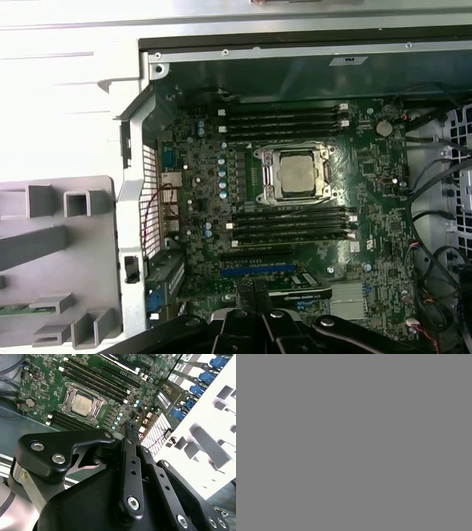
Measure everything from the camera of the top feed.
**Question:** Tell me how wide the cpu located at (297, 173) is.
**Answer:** My estimate is 42 mm.

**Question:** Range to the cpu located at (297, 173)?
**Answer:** The camera is 354 mm from the cpu located at (297, 173).

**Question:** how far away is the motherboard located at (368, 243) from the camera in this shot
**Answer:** About 362 mm from the camera.

